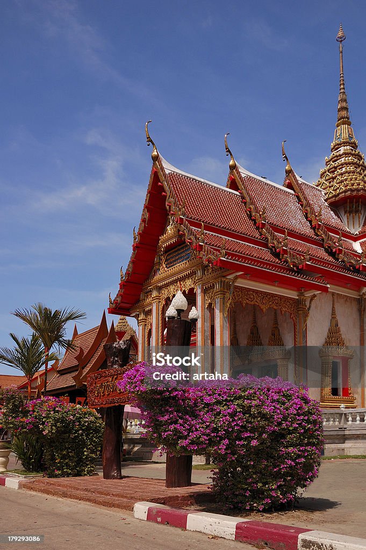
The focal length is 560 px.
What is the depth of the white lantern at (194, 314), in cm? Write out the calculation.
Opposite edges: (193, 306), (193, 321)
Physical size ≈ 23.9 cm
Size in the image = 321 - 306 = 15 px
Distance from the camera = focal length × physical size / size in the image = 560 × 23.9 / 15 = 892.3 cm
